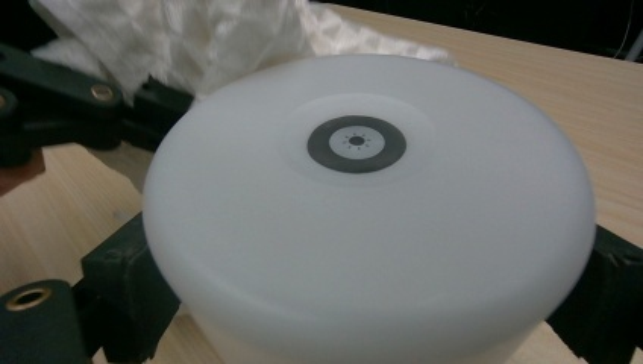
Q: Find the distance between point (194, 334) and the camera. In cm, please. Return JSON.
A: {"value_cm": 15.8}
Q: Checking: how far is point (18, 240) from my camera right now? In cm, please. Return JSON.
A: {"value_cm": 20.8}
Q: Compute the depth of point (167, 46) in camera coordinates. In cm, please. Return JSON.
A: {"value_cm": 8.8}
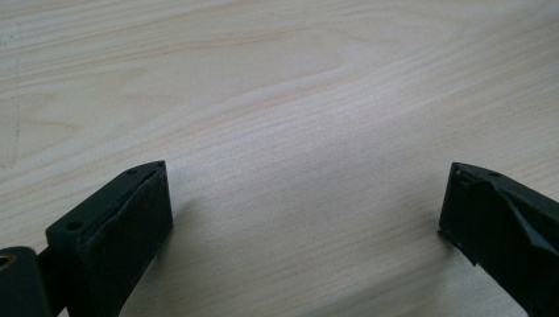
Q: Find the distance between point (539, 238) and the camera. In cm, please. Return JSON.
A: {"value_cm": 6.1}
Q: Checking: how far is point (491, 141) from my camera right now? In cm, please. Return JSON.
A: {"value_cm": 11.3}
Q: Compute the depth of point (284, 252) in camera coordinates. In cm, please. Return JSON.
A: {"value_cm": 9.4}
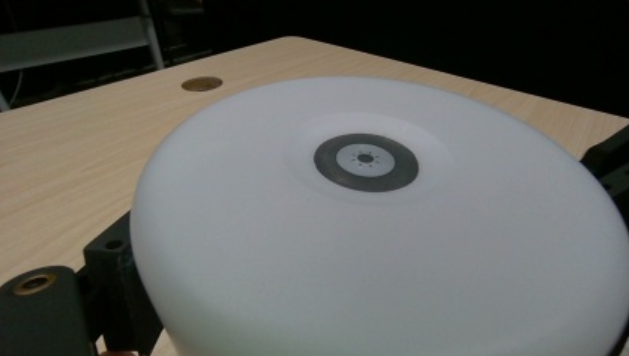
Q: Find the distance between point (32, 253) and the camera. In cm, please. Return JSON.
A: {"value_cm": 19.1}
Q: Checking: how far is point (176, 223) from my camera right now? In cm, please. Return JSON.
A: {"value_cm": 4.5}
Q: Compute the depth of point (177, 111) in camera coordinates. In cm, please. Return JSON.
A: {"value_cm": 34.0}
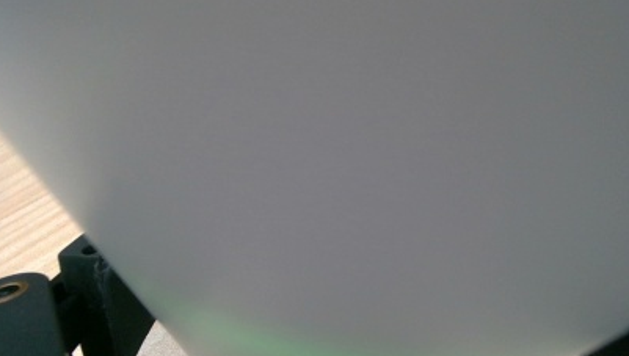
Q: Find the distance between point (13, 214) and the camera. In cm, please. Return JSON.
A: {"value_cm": 15.2}
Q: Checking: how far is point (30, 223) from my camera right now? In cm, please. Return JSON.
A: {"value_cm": 14.8}
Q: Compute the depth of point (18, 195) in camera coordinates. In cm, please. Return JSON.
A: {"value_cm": 15.9}
